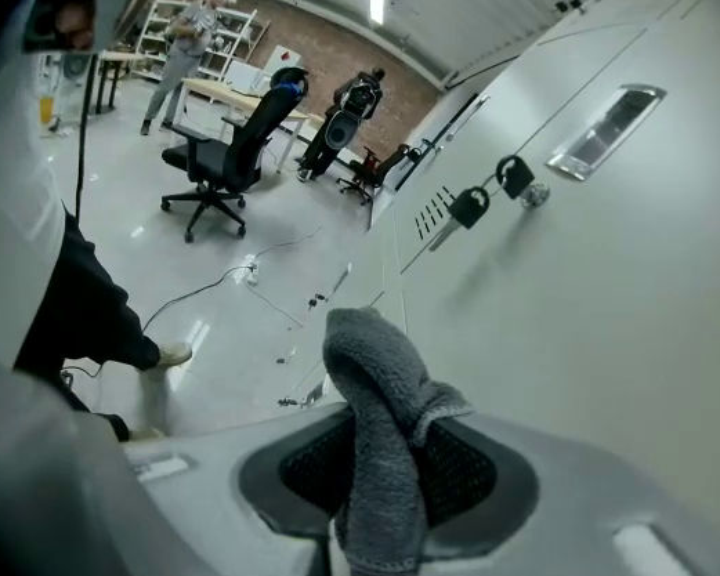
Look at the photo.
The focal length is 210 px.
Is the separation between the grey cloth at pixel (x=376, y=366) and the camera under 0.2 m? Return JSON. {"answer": true}
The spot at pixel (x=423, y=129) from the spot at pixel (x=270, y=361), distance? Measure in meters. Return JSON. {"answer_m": 4.030}
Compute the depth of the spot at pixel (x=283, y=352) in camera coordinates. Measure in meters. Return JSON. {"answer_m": 1.100}
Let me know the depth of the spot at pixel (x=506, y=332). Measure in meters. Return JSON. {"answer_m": 0.091}
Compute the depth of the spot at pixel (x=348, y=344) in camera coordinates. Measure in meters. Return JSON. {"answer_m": 0.094}
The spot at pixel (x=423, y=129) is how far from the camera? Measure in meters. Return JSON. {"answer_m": 3.028}
